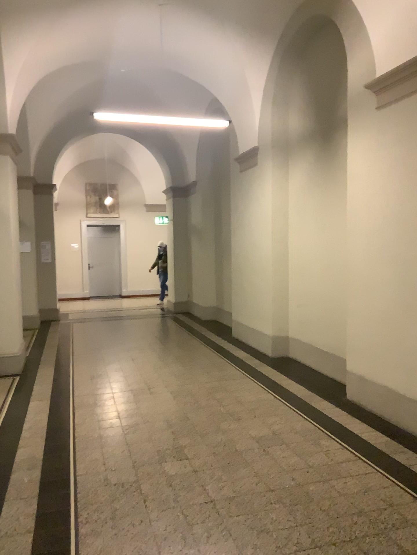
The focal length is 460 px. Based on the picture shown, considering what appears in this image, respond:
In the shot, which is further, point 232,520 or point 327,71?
point 327,71

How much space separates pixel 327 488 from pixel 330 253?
2469 millimetres

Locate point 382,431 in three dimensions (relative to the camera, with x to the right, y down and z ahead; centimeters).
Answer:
(145, 133, 385)

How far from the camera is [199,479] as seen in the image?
10.3 feet

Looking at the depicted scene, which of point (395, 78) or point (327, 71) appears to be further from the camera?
point (327, 71)

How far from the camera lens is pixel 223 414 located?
4.30 meters

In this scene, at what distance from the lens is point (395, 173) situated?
3.92 metres

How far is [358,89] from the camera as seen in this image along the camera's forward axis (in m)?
4.41

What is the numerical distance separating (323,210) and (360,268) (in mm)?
803

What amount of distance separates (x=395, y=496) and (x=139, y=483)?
5.38 feet

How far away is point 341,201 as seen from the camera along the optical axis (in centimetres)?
465

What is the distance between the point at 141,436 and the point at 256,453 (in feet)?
3.23

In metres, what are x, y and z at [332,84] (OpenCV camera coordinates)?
(1.26, -1.89, 4.67)

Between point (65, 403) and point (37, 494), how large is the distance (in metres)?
1.68

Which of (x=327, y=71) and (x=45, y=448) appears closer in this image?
(x=45, y=448)

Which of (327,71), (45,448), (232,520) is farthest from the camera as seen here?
(327,71)

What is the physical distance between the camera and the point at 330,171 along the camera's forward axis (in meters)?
4.73

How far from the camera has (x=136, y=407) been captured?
4.52 m

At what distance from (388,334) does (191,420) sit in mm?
1899

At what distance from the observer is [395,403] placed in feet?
12.9

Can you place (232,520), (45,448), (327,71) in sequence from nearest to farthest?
(232,520) < (45,448) < (327,71)

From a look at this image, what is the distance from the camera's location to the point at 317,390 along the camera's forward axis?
4.88 meters

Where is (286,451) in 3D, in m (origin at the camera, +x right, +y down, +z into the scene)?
(0.60, 1.37, 3.54)
